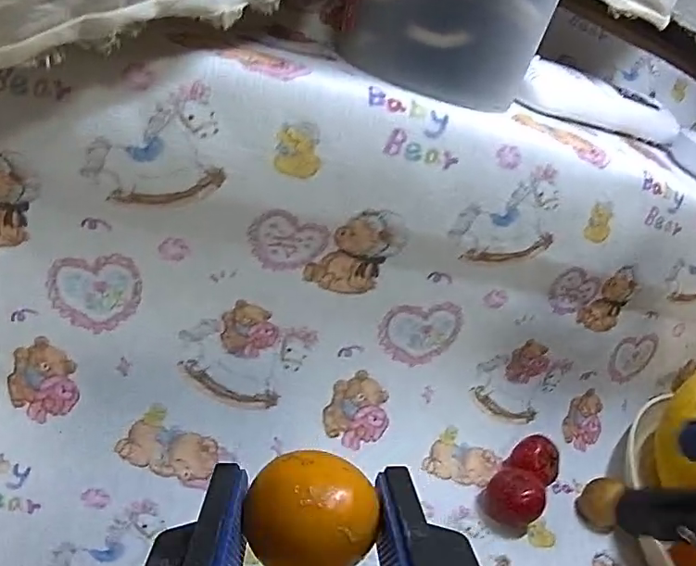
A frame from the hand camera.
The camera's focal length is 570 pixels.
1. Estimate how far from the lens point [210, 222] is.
19.2 cm
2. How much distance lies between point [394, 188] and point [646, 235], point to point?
13.1 cm
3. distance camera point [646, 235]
24.0 cm
